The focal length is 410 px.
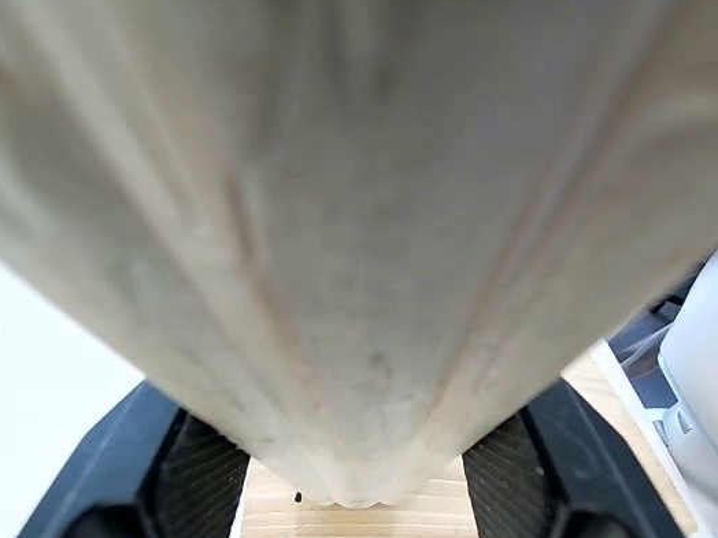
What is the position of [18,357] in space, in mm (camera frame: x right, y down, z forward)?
(-185, 48, 229)

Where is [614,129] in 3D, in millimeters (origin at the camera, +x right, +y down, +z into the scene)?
(22, -12, 36)

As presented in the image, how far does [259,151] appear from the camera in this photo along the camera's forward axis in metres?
0.036

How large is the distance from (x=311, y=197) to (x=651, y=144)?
0.031 meters

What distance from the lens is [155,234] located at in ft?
0.137

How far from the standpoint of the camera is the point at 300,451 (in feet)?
0.238

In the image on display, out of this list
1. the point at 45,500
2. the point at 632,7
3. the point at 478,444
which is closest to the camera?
the point at 632,7

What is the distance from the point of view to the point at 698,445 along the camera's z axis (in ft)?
0.855

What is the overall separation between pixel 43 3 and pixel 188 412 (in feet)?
0.176

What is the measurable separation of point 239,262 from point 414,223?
0.019 metres

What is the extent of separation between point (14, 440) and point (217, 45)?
0.247 m

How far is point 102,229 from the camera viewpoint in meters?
0.041

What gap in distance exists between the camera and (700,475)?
0.853 ft

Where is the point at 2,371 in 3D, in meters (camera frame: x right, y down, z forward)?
(-0.188, 0.054, 0.222)

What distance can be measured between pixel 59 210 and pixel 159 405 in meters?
0.035

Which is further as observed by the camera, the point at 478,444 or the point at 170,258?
the point at 478,444

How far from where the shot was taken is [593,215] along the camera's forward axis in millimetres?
40

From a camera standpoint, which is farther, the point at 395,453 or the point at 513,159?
the point at 395,453

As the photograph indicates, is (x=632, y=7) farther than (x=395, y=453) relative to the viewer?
No

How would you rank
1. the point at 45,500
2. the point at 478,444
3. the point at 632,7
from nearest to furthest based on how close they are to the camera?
the point at 632,7
the point at 45,500
the point at 478,444

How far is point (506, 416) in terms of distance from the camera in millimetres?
66

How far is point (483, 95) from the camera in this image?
0.108 feet
